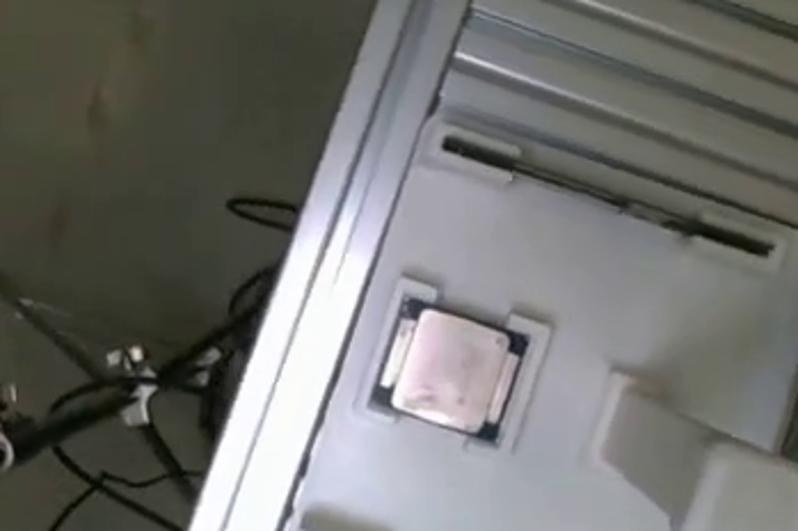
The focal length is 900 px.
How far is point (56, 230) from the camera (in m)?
1.231
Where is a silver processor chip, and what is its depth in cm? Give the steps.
Position in the image: (451, 367)
Opposite edges: (390, 351), (508, 388)
Apparent size = √((508 − 390)² + (388 − 351)²) = 124 px
Real size ≈ 4.9 cm
Distance = focal length × real size / apparent size = 900 × 4.9 / 124 = 35.6 cm
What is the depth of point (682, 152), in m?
0.376
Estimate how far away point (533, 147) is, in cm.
37.1
